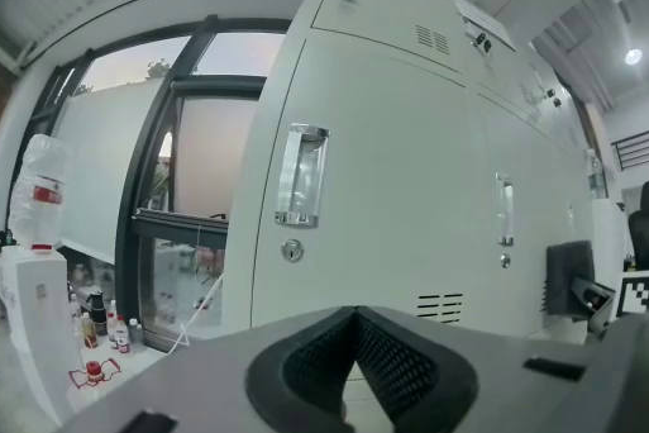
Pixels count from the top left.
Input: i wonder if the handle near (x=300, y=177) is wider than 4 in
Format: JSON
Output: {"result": false}
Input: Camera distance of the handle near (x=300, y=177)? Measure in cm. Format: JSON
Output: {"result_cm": 18.8}
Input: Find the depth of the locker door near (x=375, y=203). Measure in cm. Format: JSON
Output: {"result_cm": 20.1}
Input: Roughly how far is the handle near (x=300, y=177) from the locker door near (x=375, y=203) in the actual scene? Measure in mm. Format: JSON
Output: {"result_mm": 82}
